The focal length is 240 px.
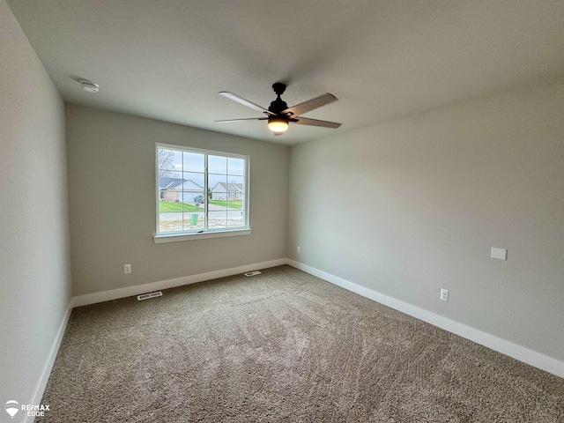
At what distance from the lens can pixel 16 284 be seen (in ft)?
4.52

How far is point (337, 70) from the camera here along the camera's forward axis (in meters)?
1.98

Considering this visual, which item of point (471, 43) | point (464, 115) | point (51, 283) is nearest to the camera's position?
point (471, 43)

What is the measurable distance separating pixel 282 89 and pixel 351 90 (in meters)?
0.68

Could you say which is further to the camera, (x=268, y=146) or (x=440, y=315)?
(x=268, y=146)

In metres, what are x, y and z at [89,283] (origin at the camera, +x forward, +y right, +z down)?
(3.06, -2.46, 0.92)

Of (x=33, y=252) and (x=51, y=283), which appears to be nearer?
(x=33, y=252)

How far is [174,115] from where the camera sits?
3191 millimetres

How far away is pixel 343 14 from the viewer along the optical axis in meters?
1.37

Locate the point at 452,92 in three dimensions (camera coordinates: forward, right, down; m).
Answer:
(2.30, 1.64, -1.15)

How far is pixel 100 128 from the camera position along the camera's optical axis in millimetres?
3014

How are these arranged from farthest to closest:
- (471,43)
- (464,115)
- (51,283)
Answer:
(464,115)
(51,283)
(471,43)

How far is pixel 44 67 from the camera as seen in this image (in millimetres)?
2000

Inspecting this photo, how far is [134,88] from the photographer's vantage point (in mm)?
2379

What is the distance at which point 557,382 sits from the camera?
1.95 m

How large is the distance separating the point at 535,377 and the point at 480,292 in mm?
727

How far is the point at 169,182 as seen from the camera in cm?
364

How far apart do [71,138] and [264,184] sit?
2805mm

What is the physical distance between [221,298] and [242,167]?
89.8 inches

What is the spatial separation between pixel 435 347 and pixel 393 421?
112cm

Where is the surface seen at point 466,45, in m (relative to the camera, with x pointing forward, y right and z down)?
(1.61, 1.24, -1.12)

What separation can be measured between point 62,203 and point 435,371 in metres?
3.99

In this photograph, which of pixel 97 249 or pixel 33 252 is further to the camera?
pixel 97 249
